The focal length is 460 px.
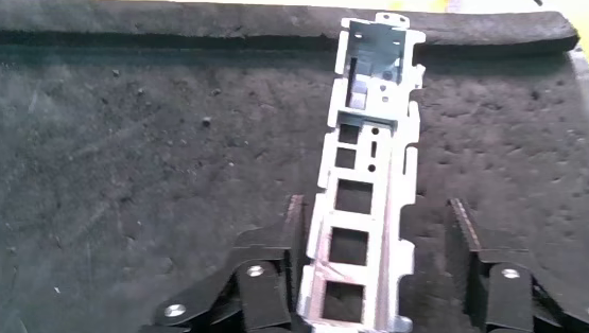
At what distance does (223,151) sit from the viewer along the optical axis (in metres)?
0.192

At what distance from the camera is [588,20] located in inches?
11.31

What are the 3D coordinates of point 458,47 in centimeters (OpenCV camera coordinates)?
(7.9, -5.7, 21.7)

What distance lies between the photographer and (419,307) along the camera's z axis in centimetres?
16.1

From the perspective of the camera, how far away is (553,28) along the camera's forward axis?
22.2cm

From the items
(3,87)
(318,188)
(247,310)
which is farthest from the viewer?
(3,87)

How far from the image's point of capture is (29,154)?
18.8 centimetres

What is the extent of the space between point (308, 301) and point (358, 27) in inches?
4.19

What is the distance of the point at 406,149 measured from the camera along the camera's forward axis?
0.163 meters

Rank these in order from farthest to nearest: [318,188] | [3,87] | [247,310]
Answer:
1. [3,87]
2. [318,188]
3. [247,310]

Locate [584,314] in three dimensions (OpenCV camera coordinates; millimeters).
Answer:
(62, 32, 90)

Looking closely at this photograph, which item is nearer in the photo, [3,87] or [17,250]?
[17,250]

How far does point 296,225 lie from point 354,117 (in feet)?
0.190

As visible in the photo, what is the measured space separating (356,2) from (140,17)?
0.325 feet

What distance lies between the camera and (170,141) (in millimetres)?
193

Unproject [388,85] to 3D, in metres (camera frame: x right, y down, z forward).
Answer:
(0.038, -0.032, 0.186)

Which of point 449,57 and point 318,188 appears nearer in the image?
point 318,188

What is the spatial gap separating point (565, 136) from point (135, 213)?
0.613ft

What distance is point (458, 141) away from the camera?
0.198 meters

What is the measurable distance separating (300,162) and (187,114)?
5.1 cm

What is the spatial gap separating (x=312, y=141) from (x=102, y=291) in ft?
0.313

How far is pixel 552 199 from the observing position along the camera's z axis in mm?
185

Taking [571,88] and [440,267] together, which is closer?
[440,267]
